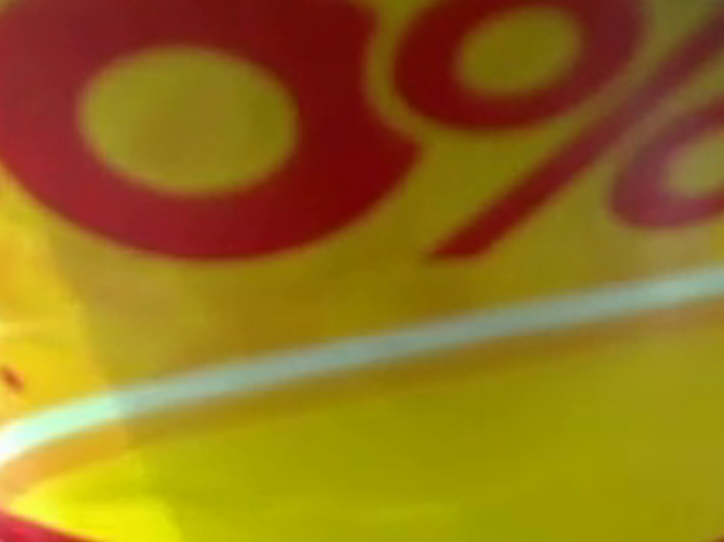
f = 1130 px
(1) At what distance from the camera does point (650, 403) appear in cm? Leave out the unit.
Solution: 5
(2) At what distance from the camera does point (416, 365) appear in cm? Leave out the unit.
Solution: 5
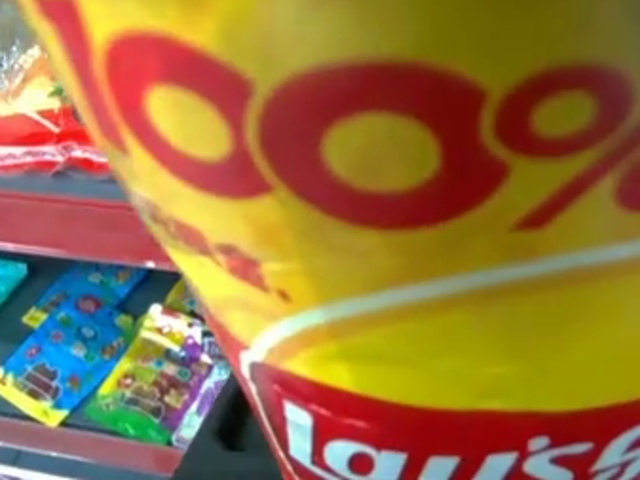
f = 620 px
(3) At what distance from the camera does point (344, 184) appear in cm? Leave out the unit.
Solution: 4
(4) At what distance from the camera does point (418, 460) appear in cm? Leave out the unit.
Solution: 6
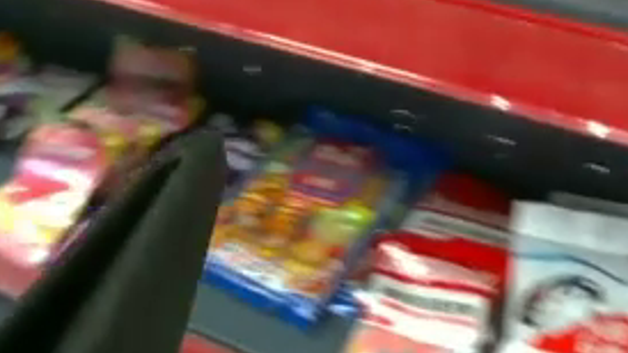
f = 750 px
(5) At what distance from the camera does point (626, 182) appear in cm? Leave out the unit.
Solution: 68
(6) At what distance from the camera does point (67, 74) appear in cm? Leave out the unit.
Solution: 103
